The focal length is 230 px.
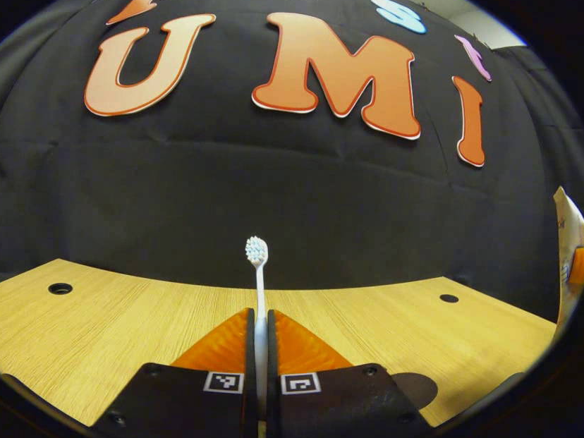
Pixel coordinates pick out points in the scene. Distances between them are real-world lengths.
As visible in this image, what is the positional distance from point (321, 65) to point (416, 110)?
0.28 metres

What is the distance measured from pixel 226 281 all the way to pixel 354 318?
0.950ft

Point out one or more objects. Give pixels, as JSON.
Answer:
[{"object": "toothbrush", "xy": [258, 286]}]

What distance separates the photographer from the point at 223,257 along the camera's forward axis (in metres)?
0.46

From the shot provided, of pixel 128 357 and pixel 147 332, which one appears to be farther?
pixel 147 332

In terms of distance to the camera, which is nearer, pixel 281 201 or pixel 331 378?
pixel 331 378

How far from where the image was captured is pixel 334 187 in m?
0.47

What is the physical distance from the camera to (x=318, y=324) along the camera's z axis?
36.9 cm

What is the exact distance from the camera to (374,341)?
0.32 meters

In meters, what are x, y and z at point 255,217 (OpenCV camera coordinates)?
(-0.072, -0.003, 0.448)

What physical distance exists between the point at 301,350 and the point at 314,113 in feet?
1.47

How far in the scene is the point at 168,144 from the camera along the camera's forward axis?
1.204 ft

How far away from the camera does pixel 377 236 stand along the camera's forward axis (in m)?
0.53

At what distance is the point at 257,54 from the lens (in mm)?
347

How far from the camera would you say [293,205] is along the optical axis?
45.8 cm

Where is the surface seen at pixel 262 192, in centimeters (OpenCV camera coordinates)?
(-5.8, -5.8, 43.6)

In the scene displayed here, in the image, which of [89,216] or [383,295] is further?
[383,295]

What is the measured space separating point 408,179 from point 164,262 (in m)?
0.62
